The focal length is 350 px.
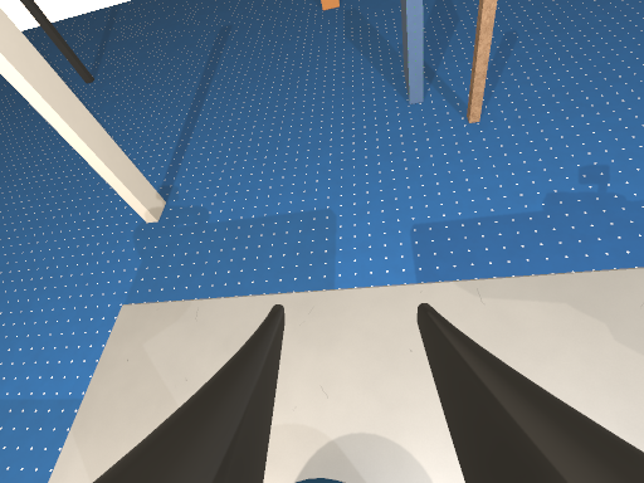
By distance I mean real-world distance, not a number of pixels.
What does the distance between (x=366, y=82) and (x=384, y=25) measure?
2.063ft

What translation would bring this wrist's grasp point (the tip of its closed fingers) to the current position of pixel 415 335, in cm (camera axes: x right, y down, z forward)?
(5.7, 4.4, 14.2)

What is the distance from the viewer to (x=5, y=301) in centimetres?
149.6

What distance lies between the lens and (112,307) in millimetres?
1339

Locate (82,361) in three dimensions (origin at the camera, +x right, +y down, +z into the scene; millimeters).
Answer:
(-835, 419, 1224)

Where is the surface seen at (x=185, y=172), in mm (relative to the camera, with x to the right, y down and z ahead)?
(-681, -342, 1751)

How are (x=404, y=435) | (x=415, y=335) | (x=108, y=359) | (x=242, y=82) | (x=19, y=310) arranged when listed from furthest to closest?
(x=242, y=82) > (x=19, y=310) > (x=108, y=359) > (x=415, y=335) > (x=404, y=435)

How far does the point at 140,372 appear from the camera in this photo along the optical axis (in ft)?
0.900

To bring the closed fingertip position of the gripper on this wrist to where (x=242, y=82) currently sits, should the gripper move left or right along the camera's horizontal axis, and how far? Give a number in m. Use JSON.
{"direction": "left", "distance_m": 0.505}

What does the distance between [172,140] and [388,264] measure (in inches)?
57.77

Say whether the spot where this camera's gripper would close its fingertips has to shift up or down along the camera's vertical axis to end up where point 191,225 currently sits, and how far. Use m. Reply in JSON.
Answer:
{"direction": "up", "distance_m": 0.088}

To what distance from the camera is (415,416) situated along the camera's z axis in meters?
0.213

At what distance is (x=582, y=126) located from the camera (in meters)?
1.338

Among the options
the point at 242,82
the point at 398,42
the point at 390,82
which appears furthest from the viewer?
the point at 242,82

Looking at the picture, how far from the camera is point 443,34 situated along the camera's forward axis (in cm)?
197.4

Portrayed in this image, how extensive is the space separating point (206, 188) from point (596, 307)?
161.1cm

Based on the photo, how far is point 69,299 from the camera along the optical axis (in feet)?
4.639

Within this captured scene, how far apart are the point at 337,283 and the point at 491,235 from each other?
527 millimetres

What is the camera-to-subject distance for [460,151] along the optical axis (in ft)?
4.614

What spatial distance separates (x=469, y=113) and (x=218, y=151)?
3.924 feet

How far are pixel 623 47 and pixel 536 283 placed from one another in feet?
6.502

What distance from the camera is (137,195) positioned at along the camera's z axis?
1461 millimetres

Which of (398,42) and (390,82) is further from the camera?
(398,42)

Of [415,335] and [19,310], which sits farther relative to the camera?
[19,310]

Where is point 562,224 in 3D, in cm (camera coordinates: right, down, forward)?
(76.5, -5.4, 111.5)

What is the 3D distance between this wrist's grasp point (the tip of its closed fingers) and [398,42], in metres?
2.311
